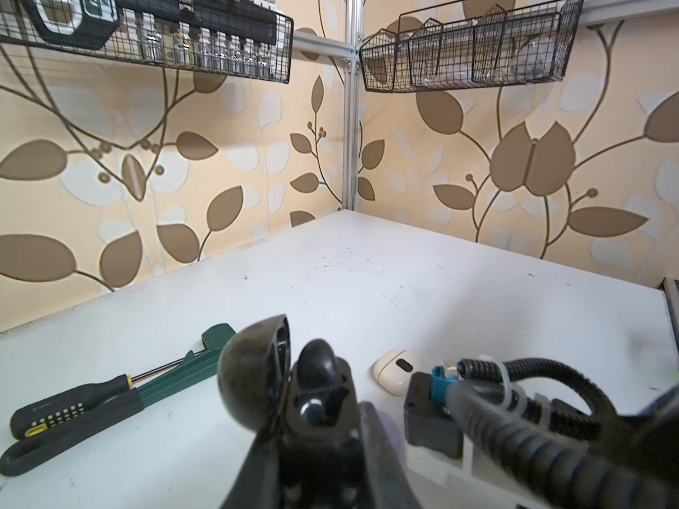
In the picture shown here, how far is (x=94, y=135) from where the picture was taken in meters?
0.434

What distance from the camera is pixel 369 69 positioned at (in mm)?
766

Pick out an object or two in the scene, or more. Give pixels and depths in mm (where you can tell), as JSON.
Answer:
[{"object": "white case", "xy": [396, 377], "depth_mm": 314}, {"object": "black case", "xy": [313, 367]}, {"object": "lid", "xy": [253, 385]}]

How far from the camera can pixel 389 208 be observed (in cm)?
89.3

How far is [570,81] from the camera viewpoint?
22.20 inches

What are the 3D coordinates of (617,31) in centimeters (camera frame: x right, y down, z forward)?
(45.9, -34.7, 51.1)

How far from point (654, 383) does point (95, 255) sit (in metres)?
0.787

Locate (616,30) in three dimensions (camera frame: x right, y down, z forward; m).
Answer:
(0.458, -0.349, 0.511)

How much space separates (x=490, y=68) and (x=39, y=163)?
2.494 feet

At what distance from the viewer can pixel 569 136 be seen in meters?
0.587

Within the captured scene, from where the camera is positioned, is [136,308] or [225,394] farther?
[136,308]

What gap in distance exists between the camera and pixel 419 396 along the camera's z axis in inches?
7.46

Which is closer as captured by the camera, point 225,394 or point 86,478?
point 225,394

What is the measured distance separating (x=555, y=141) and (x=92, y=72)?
0.824 meters

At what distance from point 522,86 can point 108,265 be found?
85.6 centimetres

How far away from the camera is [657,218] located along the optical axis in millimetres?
543

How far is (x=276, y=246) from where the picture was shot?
2.156ft

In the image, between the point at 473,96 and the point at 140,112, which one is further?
the point at 473,96
